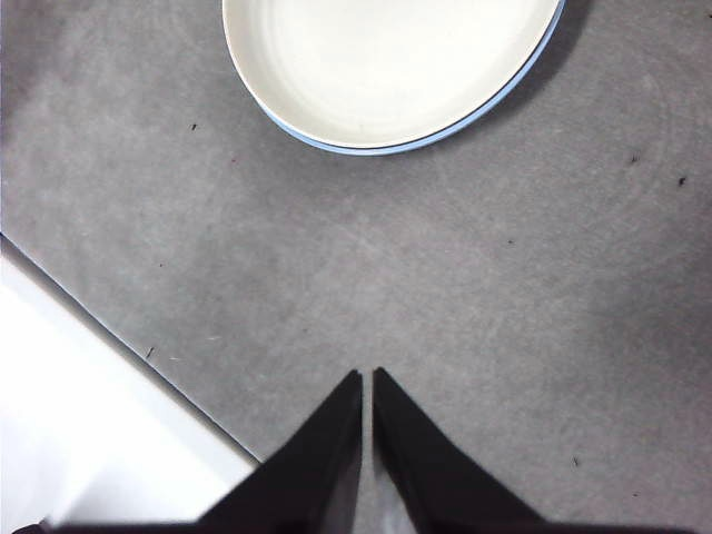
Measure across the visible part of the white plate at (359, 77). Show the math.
Physical size ≈ 16.9 cm
Edges: (240, 76), (522, 76)
Apparent size = 522 − 240 = 282 px
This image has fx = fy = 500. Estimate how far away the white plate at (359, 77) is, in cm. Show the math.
Distance = focal length × physical size / apparent size = 500 × 16.9 / 282 = 30.0 cm
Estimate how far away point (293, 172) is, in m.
0.33
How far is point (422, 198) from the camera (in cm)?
29.3
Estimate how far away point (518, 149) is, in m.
0.28
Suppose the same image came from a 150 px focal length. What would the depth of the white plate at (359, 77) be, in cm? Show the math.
Distance = focal length × physical size / apparent size = 150 × 16.9 / 282 = 9.0 cm
